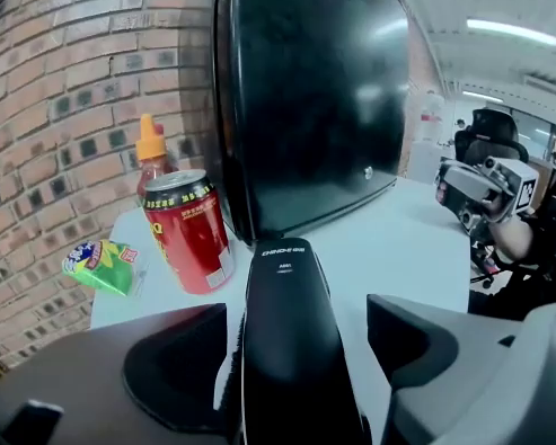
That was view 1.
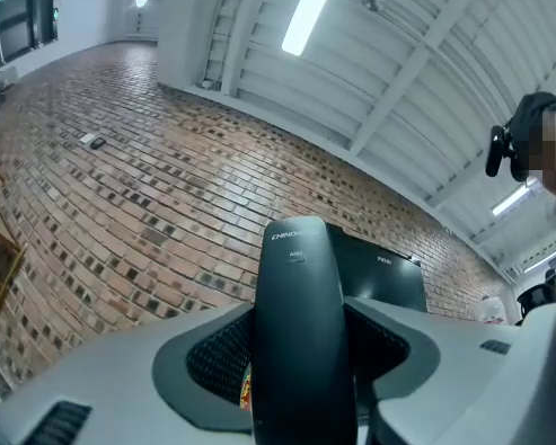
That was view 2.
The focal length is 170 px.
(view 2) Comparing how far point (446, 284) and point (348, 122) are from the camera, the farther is point (348, 122).
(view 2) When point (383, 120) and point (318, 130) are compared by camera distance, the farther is point (318, 130).
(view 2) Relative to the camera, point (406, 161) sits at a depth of 1.687 meters.
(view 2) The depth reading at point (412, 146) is 1.532 meters.
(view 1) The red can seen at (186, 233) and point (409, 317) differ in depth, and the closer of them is point (409, 317).
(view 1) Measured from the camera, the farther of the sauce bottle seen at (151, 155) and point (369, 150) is point (369, 150).
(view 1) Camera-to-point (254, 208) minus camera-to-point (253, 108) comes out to 0.042 meters.
